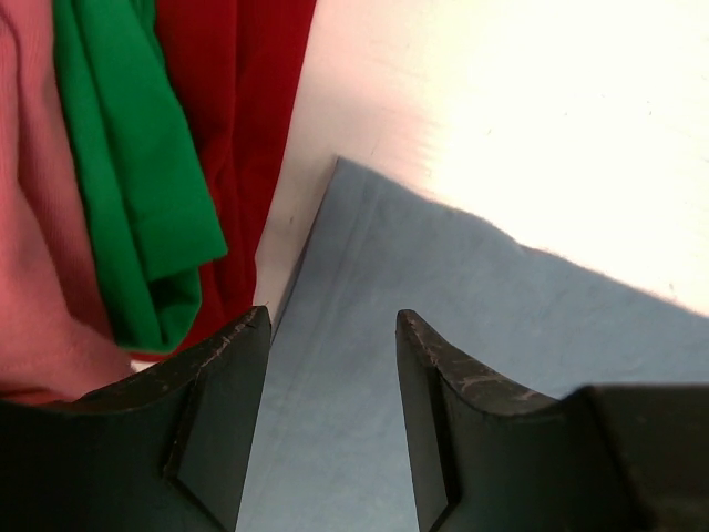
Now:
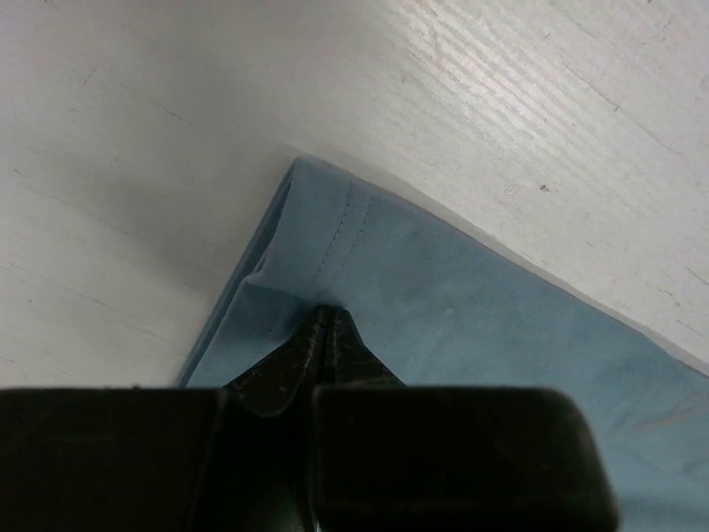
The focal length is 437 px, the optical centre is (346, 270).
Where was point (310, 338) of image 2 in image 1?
on the gripper
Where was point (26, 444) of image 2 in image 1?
on the gripper
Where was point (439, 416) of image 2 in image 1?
on the gripper
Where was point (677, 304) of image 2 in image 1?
out of view
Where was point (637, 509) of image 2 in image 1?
out of view
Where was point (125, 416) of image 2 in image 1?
on the gripper
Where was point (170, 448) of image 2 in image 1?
on the gripper
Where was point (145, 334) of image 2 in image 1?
out of view
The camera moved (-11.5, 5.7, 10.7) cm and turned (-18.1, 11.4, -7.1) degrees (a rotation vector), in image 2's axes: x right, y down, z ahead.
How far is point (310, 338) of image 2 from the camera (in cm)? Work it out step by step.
Match in image 1: it moves with the camera, so can't triangulate
Estimated depth ≈ 11.1 cm
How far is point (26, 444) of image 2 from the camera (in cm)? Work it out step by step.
Match in image 1: it moves with the camera, so can't triangulate
Estimated depth ≈ 3.2 cm
